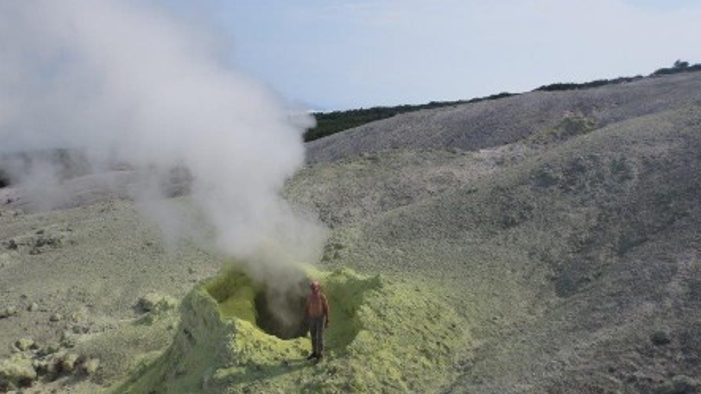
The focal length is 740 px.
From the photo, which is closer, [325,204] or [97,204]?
[325,204]

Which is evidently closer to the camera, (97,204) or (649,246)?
(649,246)

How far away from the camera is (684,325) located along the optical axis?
39.6ft

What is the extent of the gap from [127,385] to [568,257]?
972cm

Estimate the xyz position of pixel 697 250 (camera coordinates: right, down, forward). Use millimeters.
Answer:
(6627, 1032, 14483)

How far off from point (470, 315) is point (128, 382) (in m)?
7.02

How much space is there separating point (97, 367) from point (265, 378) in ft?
18.6

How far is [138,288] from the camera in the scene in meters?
20.6

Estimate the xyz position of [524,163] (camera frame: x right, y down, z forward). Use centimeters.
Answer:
(516, -98, 2230)

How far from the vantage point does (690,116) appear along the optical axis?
2158 cm

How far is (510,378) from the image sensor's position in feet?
39.2

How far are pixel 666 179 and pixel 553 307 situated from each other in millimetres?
5894

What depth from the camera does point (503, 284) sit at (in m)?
15.7

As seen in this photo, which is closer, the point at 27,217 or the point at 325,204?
the point at 325,204

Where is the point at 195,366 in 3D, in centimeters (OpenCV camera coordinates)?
(-275, 300, 1309)

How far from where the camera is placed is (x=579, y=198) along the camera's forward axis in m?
18.8

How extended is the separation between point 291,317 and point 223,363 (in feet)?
8.77

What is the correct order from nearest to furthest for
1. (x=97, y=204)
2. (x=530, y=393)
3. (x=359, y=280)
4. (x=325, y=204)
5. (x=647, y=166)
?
(x=530, y=393) < (x=359, y=280) < (x=647, y=166) < (x=325, y=204) < (x=97, y=204)

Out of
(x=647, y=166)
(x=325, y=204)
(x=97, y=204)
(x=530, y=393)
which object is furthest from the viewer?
(x=97, y=204)

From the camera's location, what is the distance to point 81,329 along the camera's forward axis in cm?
1845

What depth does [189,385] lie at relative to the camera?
12.8 metres

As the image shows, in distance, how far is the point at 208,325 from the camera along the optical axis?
44.3 ft

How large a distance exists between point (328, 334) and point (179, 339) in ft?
9.57
